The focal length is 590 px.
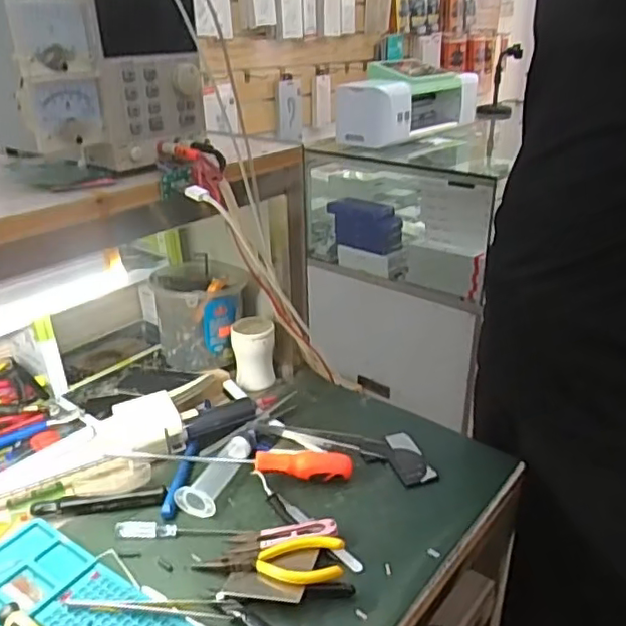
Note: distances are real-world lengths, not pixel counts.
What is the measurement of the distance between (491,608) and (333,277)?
0.966 metres

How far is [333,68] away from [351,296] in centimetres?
106.4

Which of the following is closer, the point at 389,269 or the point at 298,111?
the point at 389,269

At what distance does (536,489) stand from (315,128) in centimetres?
177.6

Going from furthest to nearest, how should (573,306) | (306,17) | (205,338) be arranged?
(306,17) → (205,338) → (573,306)

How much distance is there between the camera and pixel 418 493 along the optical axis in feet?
1.928

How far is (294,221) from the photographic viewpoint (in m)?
0.691

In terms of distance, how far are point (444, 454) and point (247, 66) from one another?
5.349 ft

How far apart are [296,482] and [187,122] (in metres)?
0.373

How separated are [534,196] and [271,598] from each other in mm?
423

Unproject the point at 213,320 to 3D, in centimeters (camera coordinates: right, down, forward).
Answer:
(-12.6, 1.0, 75.0)

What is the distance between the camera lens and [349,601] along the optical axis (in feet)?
1.577

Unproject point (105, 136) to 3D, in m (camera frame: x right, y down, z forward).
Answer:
(-0.179, -0.152, 0.512)

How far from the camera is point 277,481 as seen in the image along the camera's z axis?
60.1cm

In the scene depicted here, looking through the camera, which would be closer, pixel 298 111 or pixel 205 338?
pixel 205 338

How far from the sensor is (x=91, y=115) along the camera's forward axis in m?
0.504

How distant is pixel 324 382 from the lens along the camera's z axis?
2.516ft

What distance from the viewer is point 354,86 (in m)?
1.366

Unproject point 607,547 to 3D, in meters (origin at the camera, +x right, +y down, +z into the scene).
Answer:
(0.288, 0.229, 0.581)

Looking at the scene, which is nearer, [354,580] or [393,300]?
[354,580]

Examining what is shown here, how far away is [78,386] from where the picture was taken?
770 millimetres

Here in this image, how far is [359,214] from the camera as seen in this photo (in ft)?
4.594

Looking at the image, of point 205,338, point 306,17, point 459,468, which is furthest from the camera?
point 306,17
